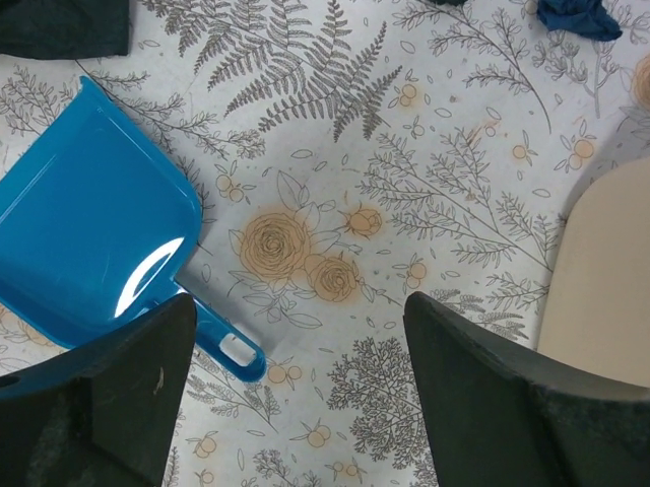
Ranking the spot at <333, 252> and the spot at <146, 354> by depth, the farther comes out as the spot at <333, 252>.
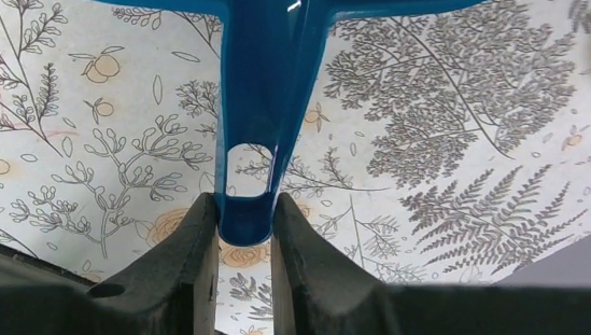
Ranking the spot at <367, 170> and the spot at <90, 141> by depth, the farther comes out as the spot at <367, 170>.
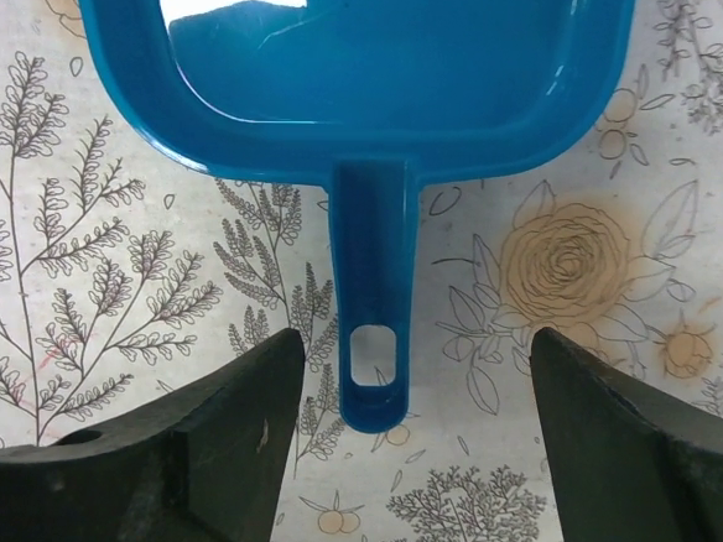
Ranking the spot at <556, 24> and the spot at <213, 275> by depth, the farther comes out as the spot at <213, 275>.
